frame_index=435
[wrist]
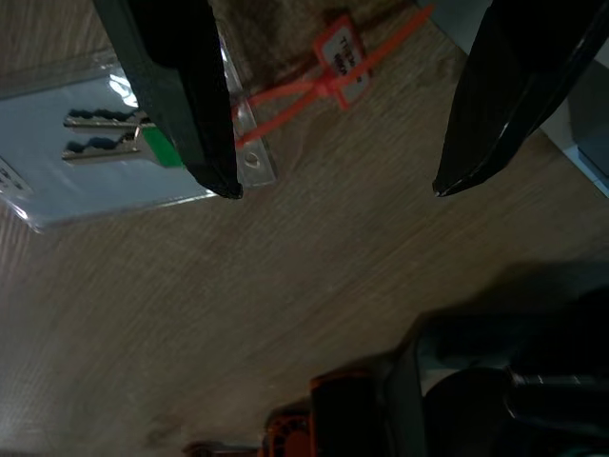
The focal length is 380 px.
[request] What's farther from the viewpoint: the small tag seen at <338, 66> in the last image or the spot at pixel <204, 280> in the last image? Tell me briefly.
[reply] The spot at pixel <204, 280> in the last image is farther.
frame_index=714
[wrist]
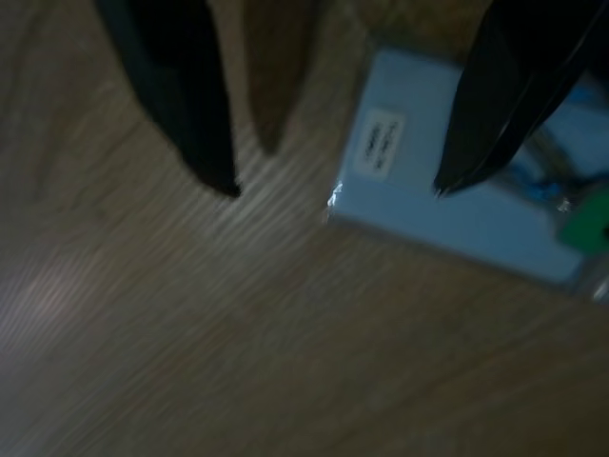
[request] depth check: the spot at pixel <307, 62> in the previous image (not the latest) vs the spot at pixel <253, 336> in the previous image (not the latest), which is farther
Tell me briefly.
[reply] Farther: the spot at pixel <253, 336> in the previous image (not the latest)
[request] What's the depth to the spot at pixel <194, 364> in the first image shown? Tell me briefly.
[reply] The depth is 30.3 cm.
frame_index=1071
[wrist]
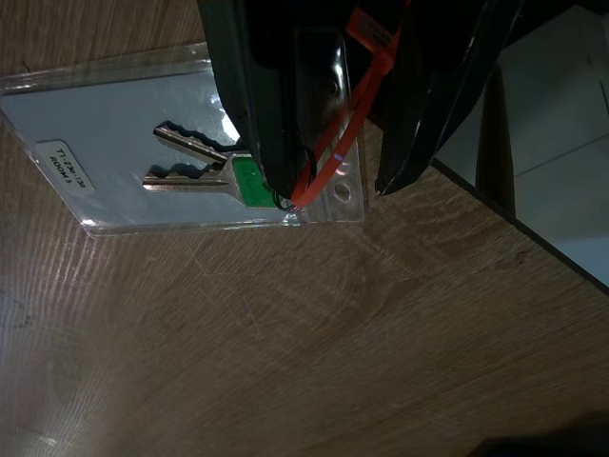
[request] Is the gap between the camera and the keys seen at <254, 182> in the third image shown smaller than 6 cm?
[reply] no
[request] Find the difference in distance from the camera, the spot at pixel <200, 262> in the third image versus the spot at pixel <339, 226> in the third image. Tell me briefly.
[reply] The spot at pixel <200, 262> in the third image is 2.5 cm farther back.
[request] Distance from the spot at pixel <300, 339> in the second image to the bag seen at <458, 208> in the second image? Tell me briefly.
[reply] I get 8.4 cm.
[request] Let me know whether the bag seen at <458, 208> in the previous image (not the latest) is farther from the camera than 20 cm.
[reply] no
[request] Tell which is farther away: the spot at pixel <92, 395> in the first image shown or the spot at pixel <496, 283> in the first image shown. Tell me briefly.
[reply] That would be the spot at pixel <92, 395> in the first image shown.
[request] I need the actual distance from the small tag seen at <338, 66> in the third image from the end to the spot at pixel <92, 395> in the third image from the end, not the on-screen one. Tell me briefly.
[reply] approx 35.9 cm
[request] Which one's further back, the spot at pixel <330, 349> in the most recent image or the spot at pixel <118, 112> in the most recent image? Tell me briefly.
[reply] The spot at pixel <330, 349> in the most recent image sits farther back.
